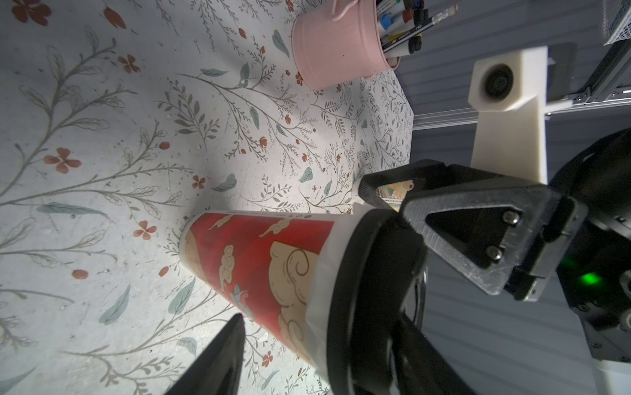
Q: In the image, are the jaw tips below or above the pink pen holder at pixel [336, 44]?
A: The jaw tips appear below the pink pen holder at pixel [336, 44] in the image.
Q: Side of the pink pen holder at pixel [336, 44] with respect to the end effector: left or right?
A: Pretty sure it's right.
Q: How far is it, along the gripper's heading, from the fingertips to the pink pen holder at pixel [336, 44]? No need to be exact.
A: The pink pen holder at pixel [336, 44]: 24 centimeters.
